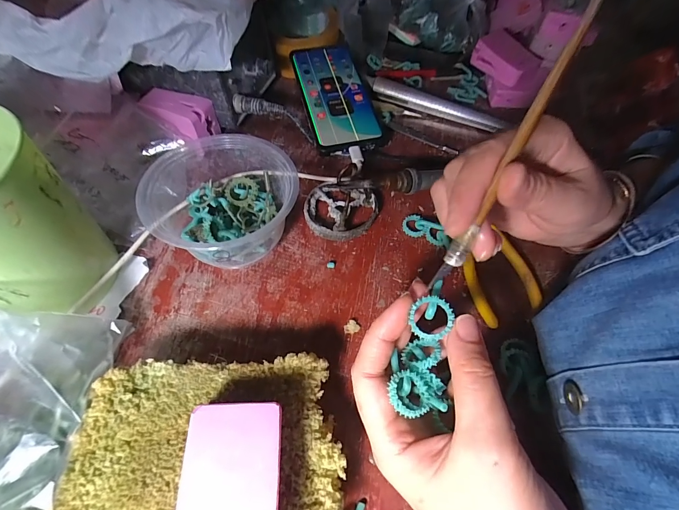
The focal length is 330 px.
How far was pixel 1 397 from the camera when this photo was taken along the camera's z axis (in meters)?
0.17

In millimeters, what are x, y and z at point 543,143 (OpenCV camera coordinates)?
(107, -59, 172)

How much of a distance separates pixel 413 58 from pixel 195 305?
0.42 meters

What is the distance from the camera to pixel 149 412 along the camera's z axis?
0.587ft

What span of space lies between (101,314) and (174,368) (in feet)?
0.36

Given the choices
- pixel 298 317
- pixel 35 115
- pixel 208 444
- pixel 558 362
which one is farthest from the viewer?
pixel 35 115

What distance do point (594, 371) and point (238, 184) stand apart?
0.918ft

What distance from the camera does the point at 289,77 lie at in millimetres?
442

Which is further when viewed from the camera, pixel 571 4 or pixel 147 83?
pixel 571 4

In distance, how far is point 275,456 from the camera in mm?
156

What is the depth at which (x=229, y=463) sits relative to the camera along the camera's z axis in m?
0.15

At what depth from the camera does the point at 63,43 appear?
0.23 metres

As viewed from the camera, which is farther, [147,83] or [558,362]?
[147,83]

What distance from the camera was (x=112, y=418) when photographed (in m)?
0.18

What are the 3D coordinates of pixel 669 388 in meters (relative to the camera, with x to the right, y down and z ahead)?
(0.150, 0.061, 0.148)

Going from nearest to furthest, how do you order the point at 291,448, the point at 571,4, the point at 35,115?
the point at 291,448, the point at 35,115, the point at 571,4

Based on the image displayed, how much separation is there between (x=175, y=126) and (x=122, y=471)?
29.2 cm

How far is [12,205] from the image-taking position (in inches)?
6.88

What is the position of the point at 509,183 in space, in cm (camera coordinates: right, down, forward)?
(7.7, -3.2, 14.7)

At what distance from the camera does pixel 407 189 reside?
0.29 m

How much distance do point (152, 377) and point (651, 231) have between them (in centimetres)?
29.2

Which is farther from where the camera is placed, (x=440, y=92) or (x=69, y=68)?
(x=440, y=92)

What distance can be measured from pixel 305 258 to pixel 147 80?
0.838ft
